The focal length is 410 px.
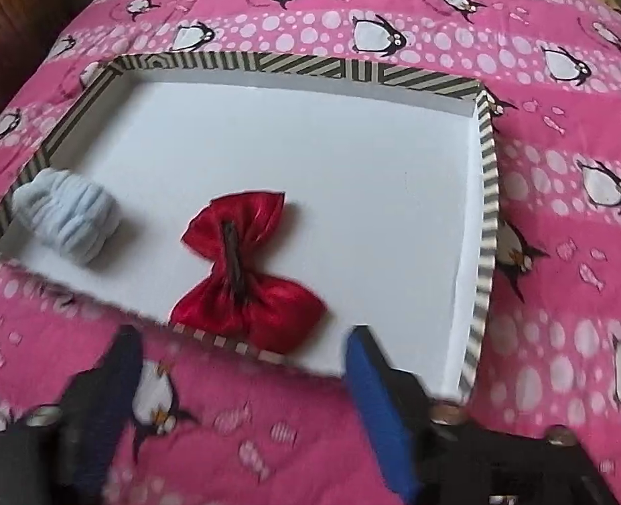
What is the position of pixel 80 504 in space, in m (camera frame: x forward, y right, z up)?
(0.057, -0.040, -0.048)

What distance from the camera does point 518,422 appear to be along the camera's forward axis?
19.0 centimetres

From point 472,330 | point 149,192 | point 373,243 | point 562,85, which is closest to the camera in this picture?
point 472,330

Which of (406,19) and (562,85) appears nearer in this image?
(562,85)

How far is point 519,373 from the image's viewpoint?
0.669 ft

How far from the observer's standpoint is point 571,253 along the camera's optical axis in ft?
0.778

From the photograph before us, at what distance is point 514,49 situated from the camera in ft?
1.081

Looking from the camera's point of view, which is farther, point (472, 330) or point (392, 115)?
point (392, 115)

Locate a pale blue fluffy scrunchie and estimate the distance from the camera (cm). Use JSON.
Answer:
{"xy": [70, 216], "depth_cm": 23.4}

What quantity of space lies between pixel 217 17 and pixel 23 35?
14.71 inches

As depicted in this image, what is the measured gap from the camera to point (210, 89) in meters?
0.337

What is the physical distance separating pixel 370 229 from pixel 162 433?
0.556 feet

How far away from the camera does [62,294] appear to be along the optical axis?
0.242m

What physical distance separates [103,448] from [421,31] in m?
0.403

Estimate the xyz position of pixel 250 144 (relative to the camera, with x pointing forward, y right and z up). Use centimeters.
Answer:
(29.8, -4.3, 8.0)

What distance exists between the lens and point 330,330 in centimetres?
22.3

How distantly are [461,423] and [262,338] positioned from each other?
0.466 feet

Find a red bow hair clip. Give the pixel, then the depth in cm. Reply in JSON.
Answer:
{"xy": [241, 270], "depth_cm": 22.6}

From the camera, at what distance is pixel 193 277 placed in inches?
9.61
